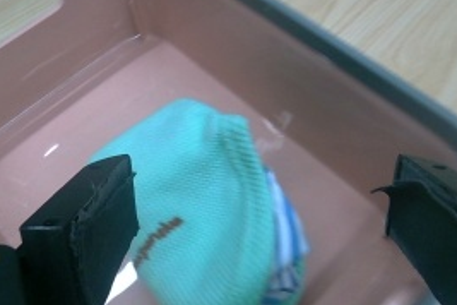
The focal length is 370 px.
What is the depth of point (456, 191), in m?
0.081
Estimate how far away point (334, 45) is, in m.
0.169
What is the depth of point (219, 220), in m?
0.182
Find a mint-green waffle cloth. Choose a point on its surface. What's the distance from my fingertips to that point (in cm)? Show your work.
Where the fingertips would meet: pixel (268, 208), depth ~ 11.4 cm
Mint-green waffle cloth: pixel (202, 247), depth ~ 17.8 cm
Ahead = object depth - fingertip depth = 17.8 - 11.4 = 6.4 cm
Right of the fingertips ~ -2.6 cm
Down from the fingertips ~ 2.3 cm
Total distance = sqrt(ahead**2 + right**2 + down**2) = sqrt(6.4**2 + (-2.6)**2 + 2.3**2) = 7.3 cm
